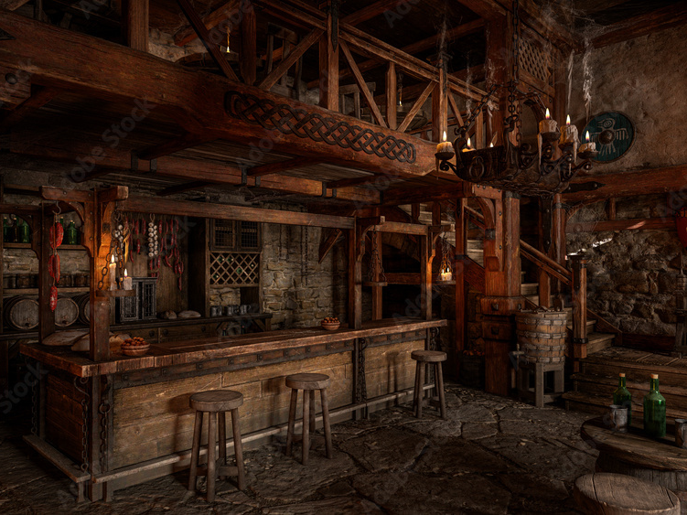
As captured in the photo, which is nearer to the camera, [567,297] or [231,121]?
[231,121]

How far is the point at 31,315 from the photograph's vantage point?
20.2 feet

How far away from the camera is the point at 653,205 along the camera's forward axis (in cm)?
770

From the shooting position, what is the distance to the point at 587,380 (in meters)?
6.53

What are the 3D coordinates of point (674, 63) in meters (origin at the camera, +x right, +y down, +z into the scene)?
(4.99, -2.92, 7.25)

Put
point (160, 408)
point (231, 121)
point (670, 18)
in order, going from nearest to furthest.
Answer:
point (231, 121) < point (160, 408) < point (670, 18)

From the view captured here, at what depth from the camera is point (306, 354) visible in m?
5.49

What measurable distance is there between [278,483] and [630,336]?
661cm

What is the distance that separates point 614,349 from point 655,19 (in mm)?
5045

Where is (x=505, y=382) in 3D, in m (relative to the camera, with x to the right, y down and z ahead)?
(2.36, 1.83, 7.00)

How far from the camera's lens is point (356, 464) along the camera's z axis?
4.57 metres

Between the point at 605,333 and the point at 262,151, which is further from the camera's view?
the point at 605,333

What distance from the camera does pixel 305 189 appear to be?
614 centimetres

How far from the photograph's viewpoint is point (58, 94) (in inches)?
124

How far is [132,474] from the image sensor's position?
407 centimetres

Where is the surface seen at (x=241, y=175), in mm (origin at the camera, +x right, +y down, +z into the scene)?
(-1151, -925, 5387)

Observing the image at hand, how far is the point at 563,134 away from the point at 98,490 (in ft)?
15.2

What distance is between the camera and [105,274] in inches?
154

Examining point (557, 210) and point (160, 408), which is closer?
point (160, 408)

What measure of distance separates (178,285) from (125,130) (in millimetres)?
4397

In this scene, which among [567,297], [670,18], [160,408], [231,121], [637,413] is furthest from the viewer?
[567,297]

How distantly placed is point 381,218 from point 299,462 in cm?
289

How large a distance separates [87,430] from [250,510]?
1485mm
